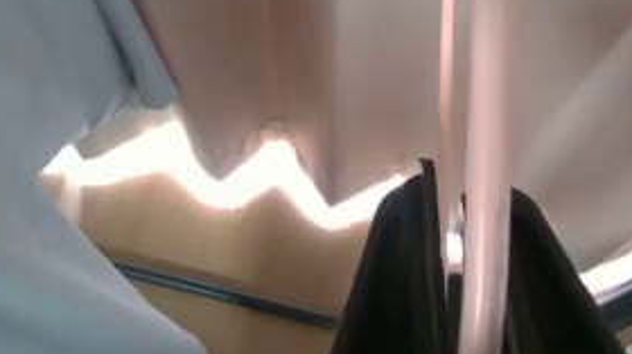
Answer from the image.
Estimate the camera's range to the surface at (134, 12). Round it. about 59 cm
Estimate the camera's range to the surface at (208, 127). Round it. about 90 cm
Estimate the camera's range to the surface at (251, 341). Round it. about 102 cm
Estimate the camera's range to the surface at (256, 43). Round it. about 76 cm
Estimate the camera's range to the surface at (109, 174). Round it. about 108 cm
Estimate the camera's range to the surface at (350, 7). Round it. about 59 cm
